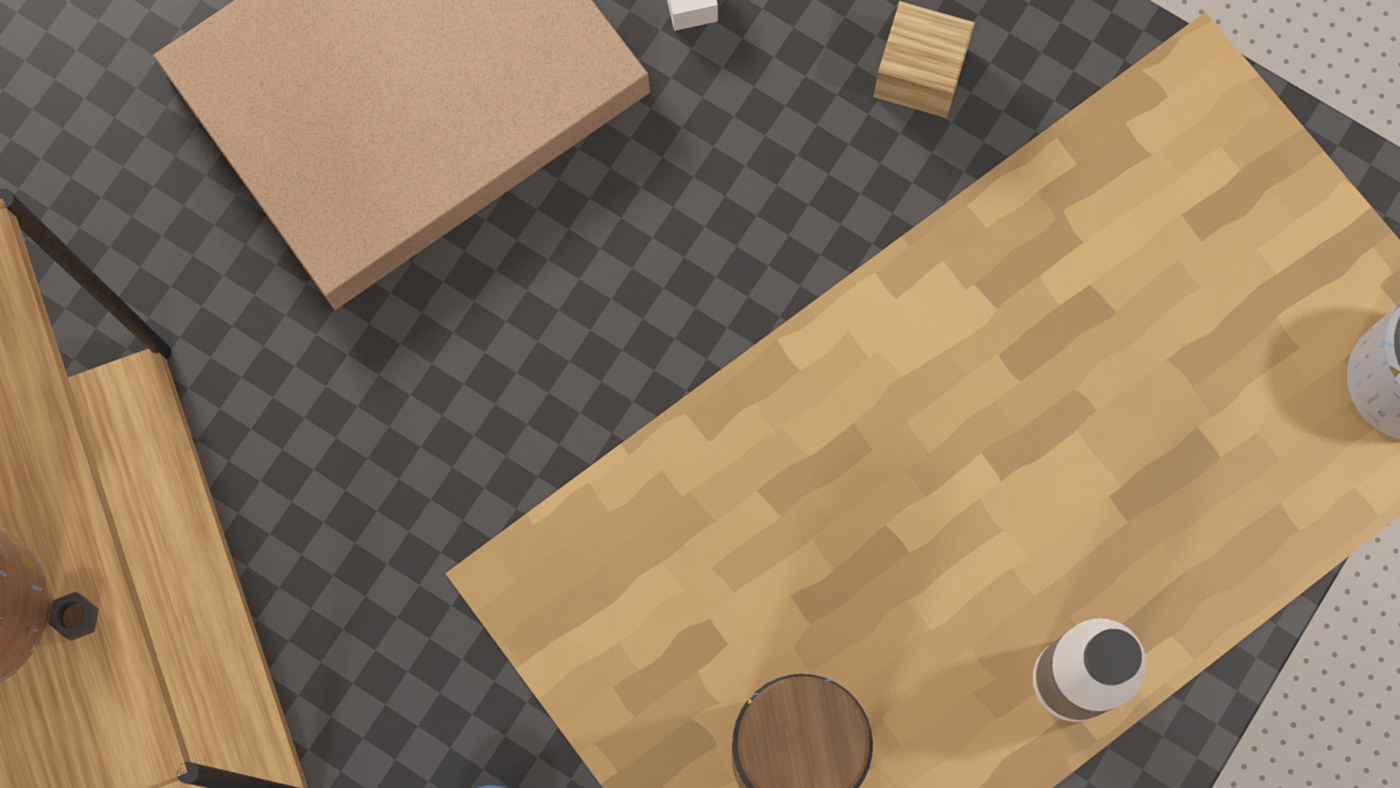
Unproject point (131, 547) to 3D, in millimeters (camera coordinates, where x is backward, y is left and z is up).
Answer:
(-1405, 346, -93)

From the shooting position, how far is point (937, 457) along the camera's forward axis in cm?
142.7

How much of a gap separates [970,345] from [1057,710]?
234 mm

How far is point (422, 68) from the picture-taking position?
1.446m

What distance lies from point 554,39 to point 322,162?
0.538 ft

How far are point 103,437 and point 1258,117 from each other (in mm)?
752

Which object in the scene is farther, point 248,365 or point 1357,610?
point 1357,610

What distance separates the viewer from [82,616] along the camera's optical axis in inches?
42.59

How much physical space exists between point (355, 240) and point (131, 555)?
235 mm

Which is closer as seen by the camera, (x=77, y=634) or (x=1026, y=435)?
(x=77, y=634)

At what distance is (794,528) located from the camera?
1419 millimetres

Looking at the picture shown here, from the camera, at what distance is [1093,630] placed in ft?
4.218

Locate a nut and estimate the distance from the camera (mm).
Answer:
[60, 610], 1076 mm

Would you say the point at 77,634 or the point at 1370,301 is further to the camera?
the point at 1370,301

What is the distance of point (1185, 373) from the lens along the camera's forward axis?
56.55 inches

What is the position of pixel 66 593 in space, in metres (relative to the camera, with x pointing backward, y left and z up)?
(-1.084, 0.297, -0.094)

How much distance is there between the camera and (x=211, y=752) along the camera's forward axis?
1.378 metres

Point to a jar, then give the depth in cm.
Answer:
[801,736], 124.8 cm

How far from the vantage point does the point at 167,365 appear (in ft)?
4.734
